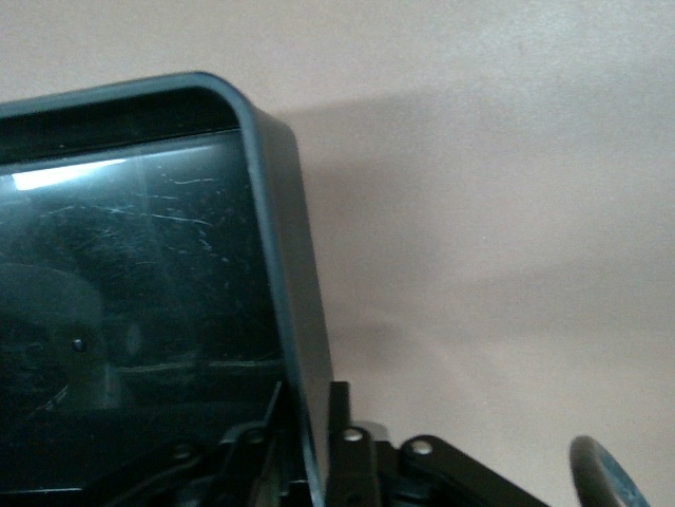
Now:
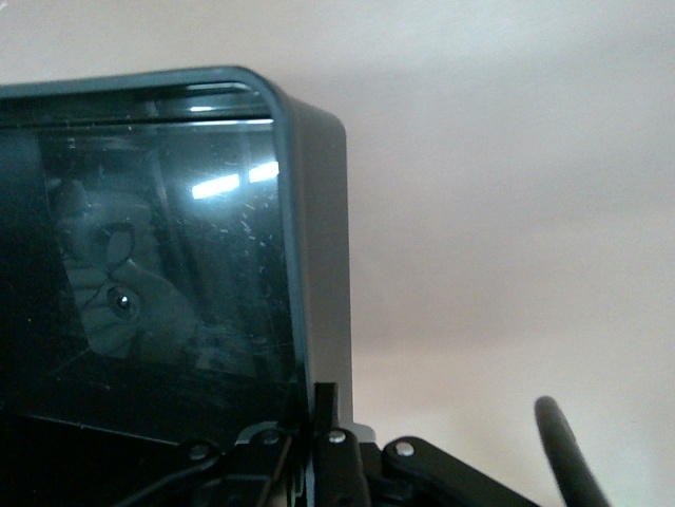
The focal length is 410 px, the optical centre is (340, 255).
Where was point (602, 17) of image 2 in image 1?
out of view
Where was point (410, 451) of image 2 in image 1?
on the gripper
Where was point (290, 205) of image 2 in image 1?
moved
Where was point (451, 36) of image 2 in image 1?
out of view
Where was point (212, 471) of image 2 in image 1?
on the gripper
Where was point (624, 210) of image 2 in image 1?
out of view
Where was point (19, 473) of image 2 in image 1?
out of view
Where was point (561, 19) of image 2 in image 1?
out of view
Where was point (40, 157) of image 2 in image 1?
out of view
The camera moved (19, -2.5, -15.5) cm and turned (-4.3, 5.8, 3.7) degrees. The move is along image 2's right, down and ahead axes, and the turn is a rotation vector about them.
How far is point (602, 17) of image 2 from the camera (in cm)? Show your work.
Match in image 1: out of view, so can't triangulate
Depth ≈ 30.7 cm
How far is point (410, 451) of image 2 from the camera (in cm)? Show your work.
Match in image 1: it moves with the camera, so can't triangulate
Depth ≈ 10.7 cm
